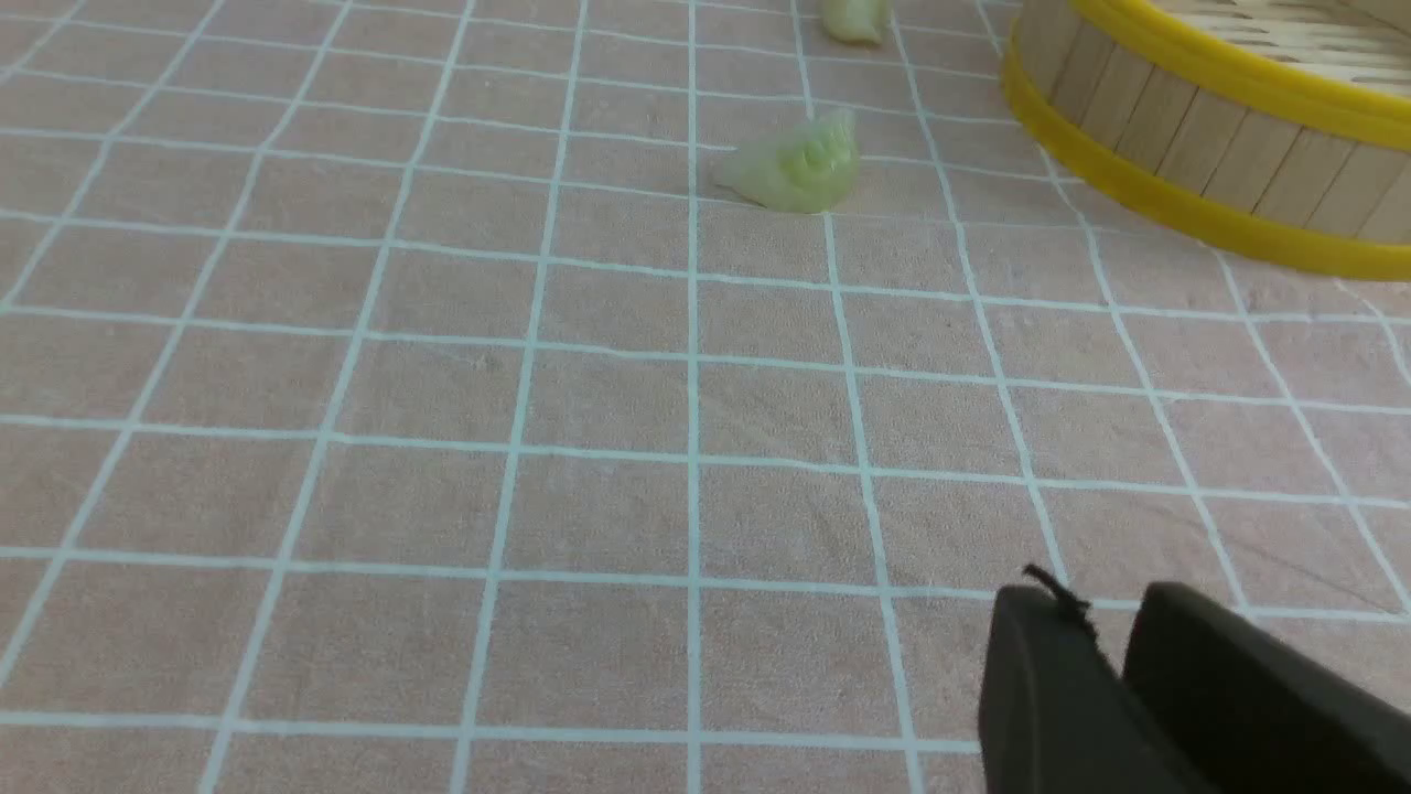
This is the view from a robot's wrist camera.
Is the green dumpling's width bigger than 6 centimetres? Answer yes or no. No.
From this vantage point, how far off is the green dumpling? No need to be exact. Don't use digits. Thirty-six centimetres.
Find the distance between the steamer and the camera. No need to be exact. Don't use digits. Thirty-six centimetres.
